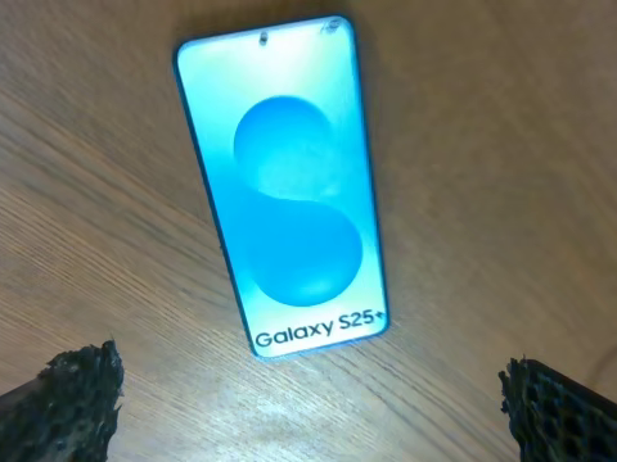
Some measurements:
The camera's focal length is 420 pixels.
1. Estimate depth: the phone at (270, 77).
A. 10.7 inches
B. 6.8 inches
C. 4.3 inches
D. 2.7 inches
B. 6.8 inches
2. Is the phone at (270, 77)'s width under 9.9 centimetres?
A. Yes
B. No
A. Yes
